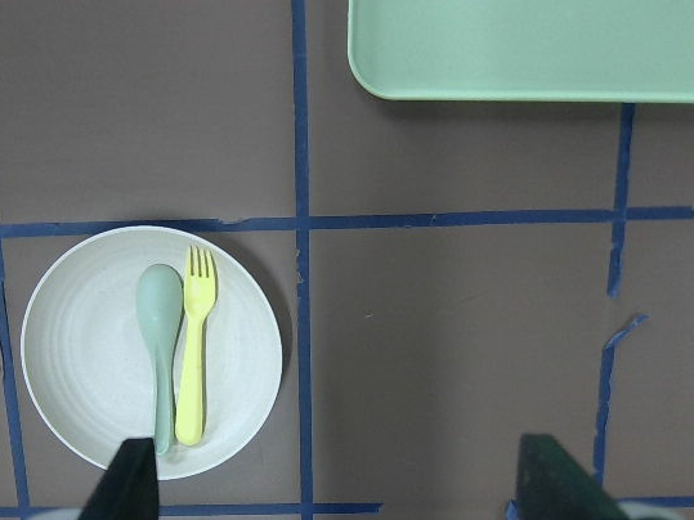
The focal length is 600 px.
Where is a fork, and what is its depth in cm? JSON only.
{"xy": [200, 269], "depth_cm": 45.9}
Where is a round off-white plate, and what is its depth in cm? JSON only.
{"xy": [85, 363], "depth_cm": 48.3}
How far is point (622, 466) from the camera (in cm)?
49.1
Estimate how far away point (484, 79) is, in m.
0.435
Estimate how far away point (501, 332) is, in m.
0.472
